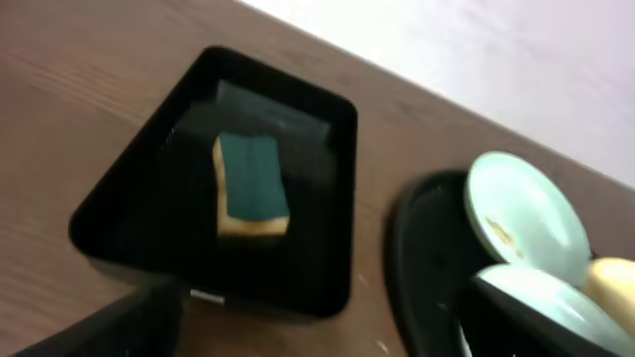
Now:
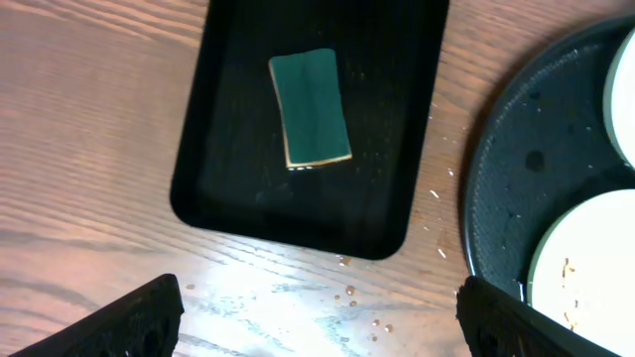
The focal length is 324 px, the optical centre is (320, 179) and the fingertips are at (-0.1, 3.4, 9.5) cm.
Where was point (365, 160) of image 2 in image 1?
[297, 243]
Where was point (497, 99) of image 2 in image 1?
[396, 216]
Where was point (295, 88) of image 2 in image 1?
[239, 157]
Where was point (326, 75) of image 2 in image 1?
[268, 155]
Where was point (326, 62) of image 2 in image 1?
[269, 146]
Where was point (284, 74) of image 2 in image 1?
[230, 146]
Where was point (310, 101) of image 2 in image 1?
[253, 169]
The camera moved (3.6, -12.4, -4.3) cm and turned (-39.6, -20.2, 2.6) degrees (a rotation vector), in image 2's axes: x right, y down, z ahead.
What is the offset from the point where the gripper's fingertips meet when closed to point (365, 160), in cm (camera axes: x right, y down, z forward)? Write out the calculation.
Match in image 1: (297, 243)
Lens distortion: small
Without the rotation = (297, 243) rotated by (39.6, 20.2, -2.6) degrees = (421, -4)
Shift in y = -4 - 160 = -164 px
Pixels from centre = -4 - 179 = -183 px
Depth = (focal length * move down - pixels from centre * move ahead) / shift = (324 * (-12.4) - (-183) * (-4.3)) / (-164) = (-4017.6 - 786.9) / (-164) = -4804.5 / (-164) = 29.3 cm
Right of the camera = (x - centre x) * depth / focal length = (365 - 320) * 29.3 / 324 = 4.1 cm
Down from the camera = (y - centre y) * depth / focal length = (160 - 179) * 29.3 / 324 = -1.7 cm
Offset = (right, down, depth) - fingertips = (4.1, -1.7, 29.3) - (-0.1, 3.4, 9.5) = (4.2, -5.1, 19.8) cm
Would closing now pinch that exact spot? no
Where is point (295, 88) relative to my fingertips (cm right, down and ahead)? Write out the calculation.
Match in image 1: (239, 157)
Lens distortion: small
Without the rotation = (239, 157) rotated by (39.6, 20.2, -2.6) degrees = (345, -122)
Shift in y = -122 - 88 = -210 px
Pixels from centre = -122 - 179 = -301 px
Depth = (focal length * move down - pixels from centre * move ahead) / shift = (324 * (-12.4) - (-301) * (-4.3)) / (-210) = (-4017.6 - 1294.3) / (-210) = -5311.9 / (-210) = 25.3 cm
Right of the camera = (x - centre x) * depth / focal length = (295 - 320) * 25.3 / 324 = -2.0 cm
Down from the camera = (y - centre y) * depth / focal length = (88 - 179) * 25.3 / 324 = -7.1 cm
Offset = (right, down, depth) - fingertips = (-2.0, -7.1, 25.3) - (-0.1, 3.4, 9.5) = (-1.9, -10.5, 15.8) cm
Would closing now pinch that exact spot? no
